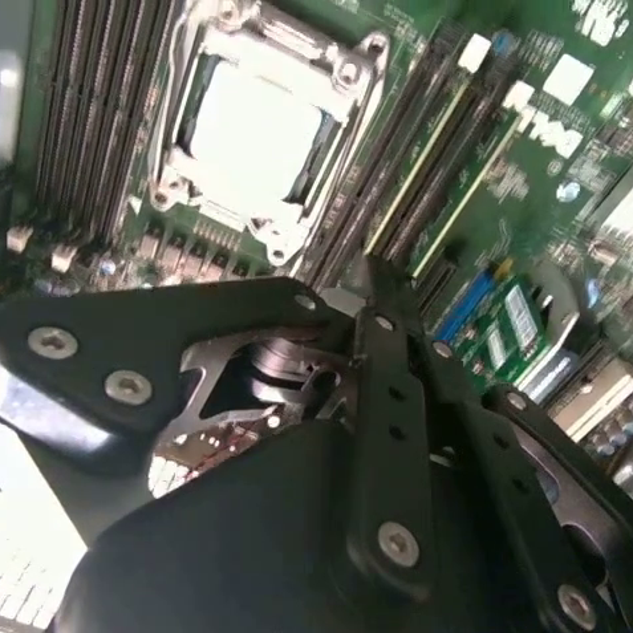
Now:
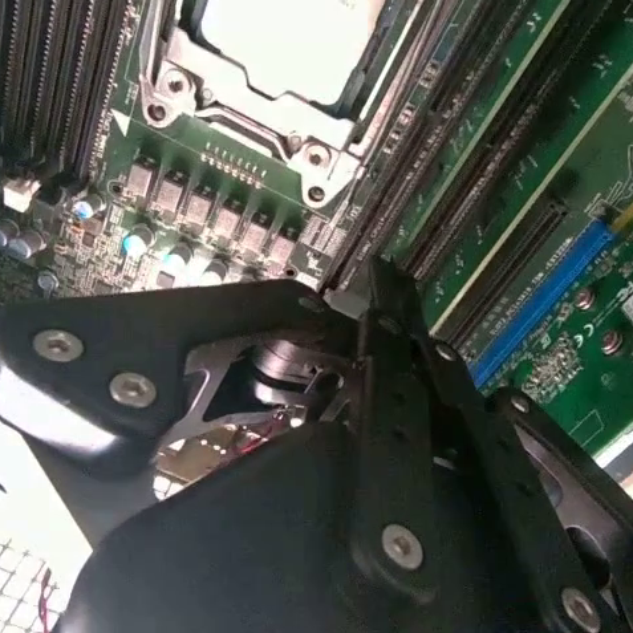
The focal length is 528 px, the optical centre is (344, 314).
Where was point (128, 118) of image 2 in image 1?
[139, 203]
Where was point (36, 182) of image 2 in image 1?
[74, 249]
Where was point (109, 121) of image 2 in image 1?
[126, 204]
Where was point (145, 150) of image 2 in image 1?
[152, 224]
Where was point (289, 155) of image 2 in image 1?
[256, 230]
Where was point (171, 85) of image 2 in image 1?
[170, 184]
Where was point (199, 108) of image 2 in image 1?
[190, 199]
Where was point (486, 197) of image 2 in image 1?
[402, 254]
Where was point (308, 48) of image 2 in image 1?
[266, 160]
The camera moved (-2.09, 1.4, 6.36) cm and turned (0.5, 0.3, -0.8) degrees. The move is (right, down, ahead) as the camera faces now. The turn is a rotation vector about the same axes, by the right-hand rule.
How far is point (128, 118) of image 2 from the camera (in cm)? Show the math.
Same point in image 1: (139, 203)
Lens distortion: small
Corrected for the turn = (139, 203) rotated by (-0.5, -0.3, 0.8) degrees = (138, 205)
Disparity in y = 205 − 118 = 87 px
Pixels from centre = 205 − 314 = -109 px
Depth = (focal length × move down − pixels from centre × move ahead) ÷ disparity = (528 × 1.4 − (-109) × 6.36) ÷ 87 = (739.2 − (-693.24)) ÷ 87 = 1432.44 ÷ 87 = 16.5 cm
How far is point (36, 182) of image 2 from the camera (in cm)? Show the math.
Same point in image 1: (74, 249)
Lens distortion: small
Corrected for the turn = (74, 249) rotated by (-0.5, -0.3, 0.8) degrees = (72, 250)
Disparity in y = 250 − 182 = 68 px
Pixels from centre = 250 − 314 = -64 px
Depth = (focal length × move down − pixels from centre × move ahead) ÷ disparity = (528 × 1.4 − (-64) × 6.36) ÷ 68 = (739.2 − (-407.04)) ÷ 68 = 1146.24 ÷ 68 = 16.9 cm
